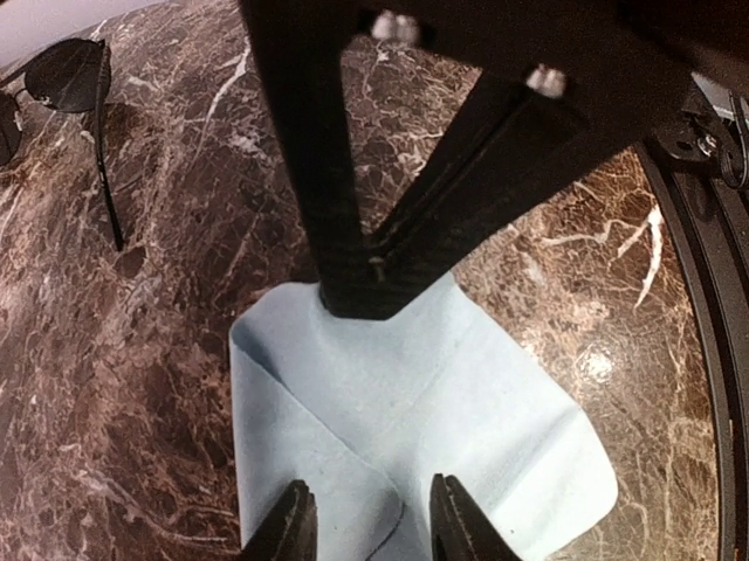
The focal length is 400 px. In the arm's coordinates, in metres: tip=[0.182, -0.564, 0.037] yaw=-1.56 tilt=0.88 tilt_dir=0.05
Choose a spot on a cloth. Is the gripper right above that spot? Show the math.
Cloth: pixel (357, 408)
Going straight down, the gripper lands at: (376, 490)
Gap right in the picture ≈ -0.005 m
Gap up in the picture ≈ 0.024 m
Picture right, in the arm's axes = (cos(yaw), sin(yaw)) = (cos(-1.56), sin(-1.56)) = (0.011, -1.000)
Picture up, in the arm's axes = (-sin(yaw), cos(yaw)) = (1.000, 0.011)
Move = gap right × picture right + gap up × picture up = -0.005 × (0.011, -1.000) + 0.024 × (1.000, 0.011) = (0.024, 0.005) m
Target = tip + move = (0.182, -0.564) + (0.024, 0.005) = (0.206, -0.559) m
Distance to move = √(0.024² + 0.005²) = 0.025 m
Lined up (within 0.02 m)? 0.025 ≥ 0.02, so no
